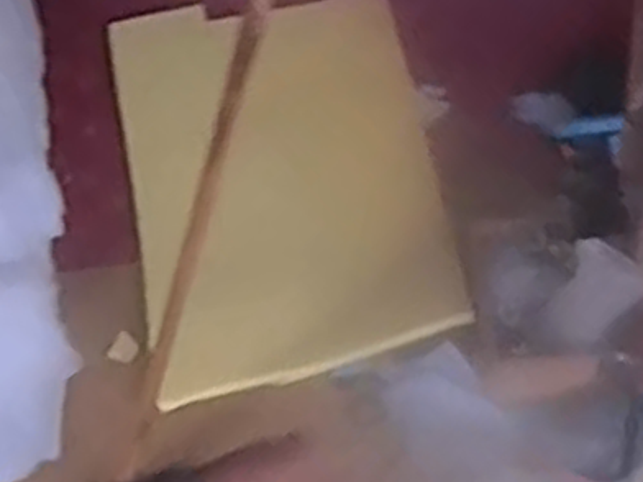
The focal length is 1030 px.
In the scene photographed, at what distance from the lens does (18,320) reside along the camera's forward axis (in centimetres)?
157.4

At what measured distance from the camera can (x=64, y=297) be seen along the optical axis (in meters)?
1.735

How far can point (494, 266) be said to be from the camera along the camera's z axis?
62.78 inches

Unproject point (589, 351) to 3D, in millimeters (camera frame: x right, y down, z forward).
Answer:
(381, 158, 1432)

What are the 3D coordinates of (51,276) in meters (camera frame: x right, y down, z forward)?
(-0.407, 0.057, 1.693)

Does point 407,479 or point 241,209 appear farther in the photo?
point 241,209

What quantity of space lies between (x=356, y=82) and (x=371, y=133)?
0.336 ft

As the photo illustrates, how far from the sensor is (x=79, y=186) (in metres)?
1.920

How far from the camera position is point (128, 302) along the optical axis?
1.751 m

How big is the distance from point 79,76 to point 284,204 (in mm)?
512

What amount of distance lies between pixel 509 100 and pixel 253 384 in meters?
0.677

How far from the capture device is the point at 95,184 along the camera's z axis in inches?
76.08

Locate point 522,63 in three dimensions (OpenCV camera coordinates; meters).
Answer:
(0.364, -0.324, 1.861)

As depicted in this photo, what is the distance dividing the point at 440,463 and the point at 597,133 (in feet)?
2.018

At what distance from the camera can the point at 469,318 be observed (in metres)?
1.596

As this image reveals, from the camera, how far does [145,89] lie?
201.7 centimetres

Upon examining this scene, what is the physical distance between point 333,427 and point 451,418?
185mm

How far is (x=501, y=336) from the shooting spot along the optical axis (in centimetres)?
156.6

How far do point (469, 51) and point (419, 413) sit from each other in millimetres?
733

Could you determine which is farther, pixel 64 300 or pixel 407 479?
pixel 64 300
